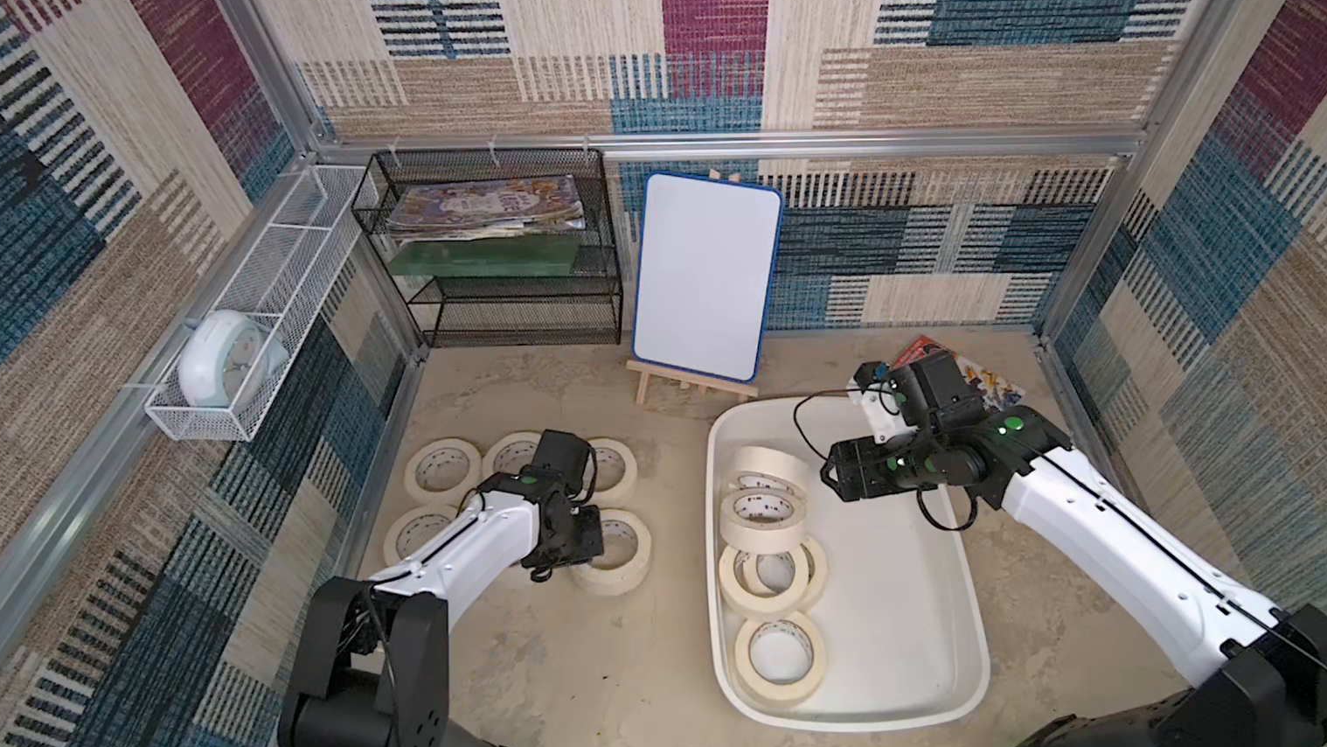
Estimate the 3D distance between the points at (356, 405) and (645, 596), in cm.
57.6
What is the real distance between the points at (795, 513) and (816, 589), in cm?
10.6
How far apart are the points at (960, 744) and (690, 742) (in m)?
0.328
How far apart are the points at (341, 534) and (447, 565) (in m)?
0.627
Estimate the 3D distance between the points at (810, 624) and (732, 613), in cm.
10.1
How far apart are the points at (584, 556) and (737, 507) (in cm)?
22.1
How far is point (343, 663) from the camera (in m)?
0.483
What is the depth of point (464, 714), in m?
0.827
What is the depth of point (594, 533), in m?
0.831
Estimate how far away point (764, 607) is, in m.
0.835
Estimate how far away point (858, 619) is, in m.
0.883
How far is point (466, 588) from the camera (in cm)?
52.5
